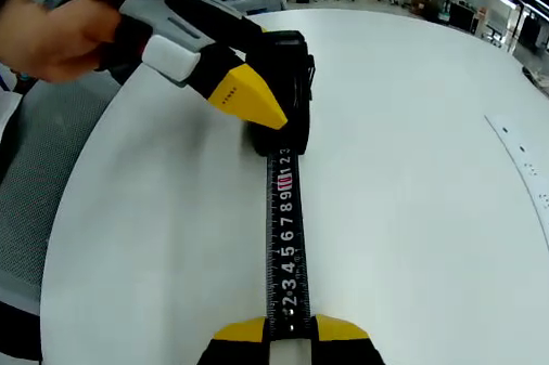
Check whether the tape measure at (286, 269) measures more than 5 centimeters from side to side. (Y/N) N.
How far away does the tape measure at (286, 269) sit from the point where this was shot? 12.2 centimeters.
